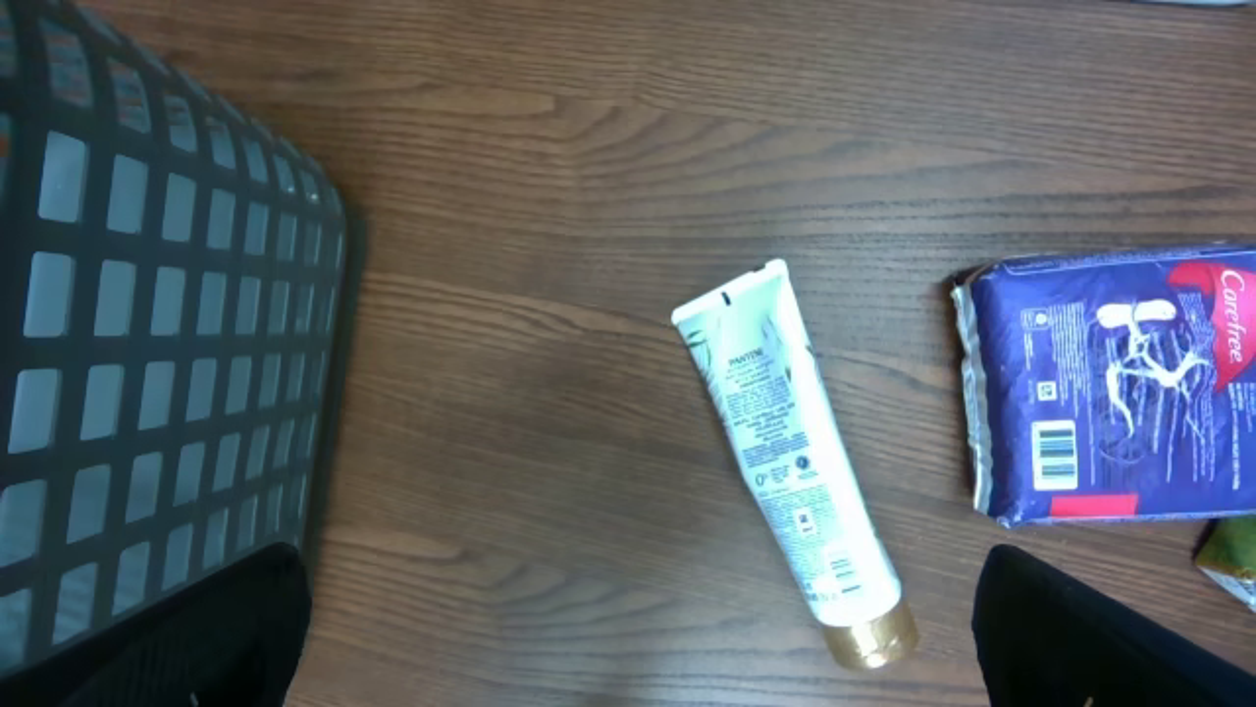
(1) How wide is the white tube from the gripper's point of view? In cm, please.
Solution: About 5.5 cm
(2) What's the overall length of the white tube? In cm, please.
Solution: About 18.9 cm
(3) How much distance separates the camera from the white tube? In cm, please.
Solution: About 34.8 cm
